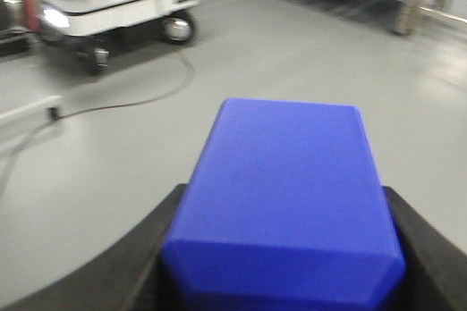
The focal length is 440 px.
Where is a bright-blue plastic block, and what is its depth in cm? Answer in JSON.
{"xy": [281, 246], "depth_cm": 8.3}
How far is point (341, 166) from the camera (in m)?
0.110
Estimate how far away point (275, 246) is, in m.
0.083
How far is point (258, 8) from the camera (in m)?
2.964
